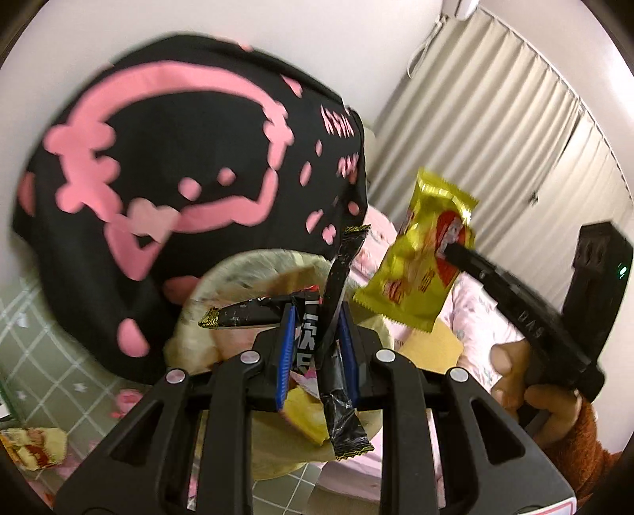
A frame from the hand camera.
**Straight-line distance, pixel column 488, row 118 to the pale fuzzy bag at column 237, row 273, in inches?**
Approximately 86.3 inches.

**From this vantage point, how far off is pixel column 488, row 118, in inches?**
Close to 54.7 inches.

**Which of pixel column 321, row 244 and the pale fuzzy bag at column 237, row 273 is the camera farther from?**
Pixel column 321, row 244 is deeper.

**If I'm looking through this camera, how far away is pixel column 230, row 234, in inches?**
I'd estimate 11.9 inches.

